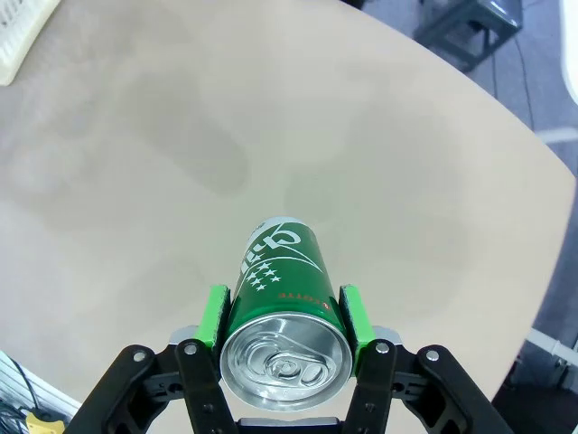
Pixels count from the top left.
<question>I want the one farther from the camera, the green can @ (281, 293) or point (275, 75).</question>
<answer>point (275, 75)</answer>
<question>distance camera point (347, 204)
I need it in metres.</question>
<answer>about 0.349 m</answer>
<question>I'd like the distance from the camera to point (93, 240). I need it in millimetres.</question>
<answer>about 323 mm</answer>
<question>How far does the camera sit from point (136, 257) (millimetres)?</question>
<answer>about 329 mm</answer>
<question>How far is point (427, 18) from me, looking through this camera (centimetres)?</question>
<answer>about 116.8 cm</answer>
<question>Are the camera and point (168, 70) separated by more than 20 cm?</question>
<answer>yes</answer>
